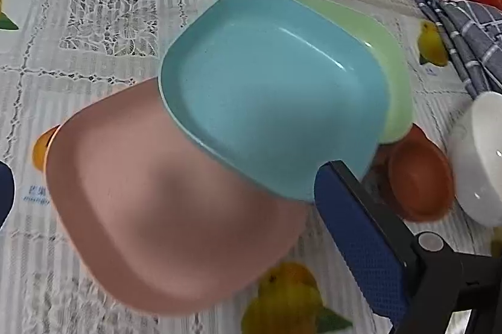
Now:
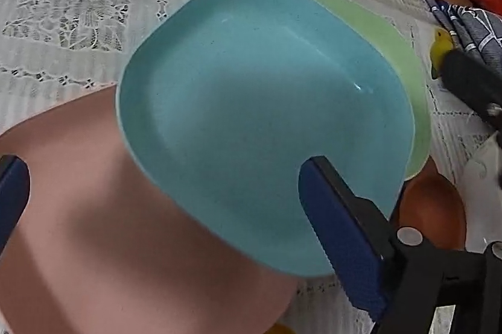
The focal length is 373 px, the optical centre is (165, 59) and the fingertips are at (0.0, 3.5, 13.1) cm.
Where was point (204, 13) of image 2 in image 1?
[218, 21]
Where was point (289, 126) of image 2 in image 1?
[290, 105]
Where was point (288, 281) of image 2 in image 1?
[299, 210]
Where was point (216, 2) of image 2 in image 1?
[226, 11]
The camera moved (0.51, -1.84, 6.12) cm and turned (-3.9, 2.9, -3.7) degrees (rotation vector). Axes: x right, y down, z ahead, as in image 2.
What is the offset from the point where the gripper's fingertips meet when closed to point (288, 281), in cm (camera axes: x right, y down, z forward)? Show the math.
Same point in image 1: (299, 210)
Lens distortion: too large to triangulate
Estimated depth ~ 14.5 cm
Right of the camera ~ 5.8 cm
Down from the camera ~ 10.4 cm
Offset = (right, down, depth) - fingertips = (5.8, 10.4, 14.5) - (0.0, 3.5, 13.1) = (5.8, 6.9, 1.4) cm
Would the fingertips close on that exact spot? no
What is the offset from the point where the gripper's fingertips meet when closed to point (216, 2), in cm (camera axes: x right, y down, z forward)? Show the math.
Same point in image 1: (226, 11)
Lens distortion: small
Corrected for the turn = (226, 11) rotated by (3.9, -2.9, 3.7) degrees = (211, -11)
Shift in y = -11 - 2 = -13 px
Pixels from centre = -11 - 59 = -70 px
Depth = (focal length * move down - pixels from centre * move ahead) / shift = (373 * (-1.84) - (-70) * 6.12) / (-13) = (-686.32 - (-428.4)) / (-13) = -257.92 / (-13) = 19.8 cm
Right of the camera = (x - centre x) * depth / focal length = (216 - 165) * 19.8 / 373 = 2.7 cm
Down from the camera = (y - centre y) * depth / focal length = (2 - 59) * 19.8 / 373 = -3.0 cm
Offset = (right, down, depth) - fingertips = (2.7, -3.0, 19.8) - (0.0, 3.5, 13.1) = (2.7, -6.5, 6.7) cm
Would the fingertips close on that exact spot? no
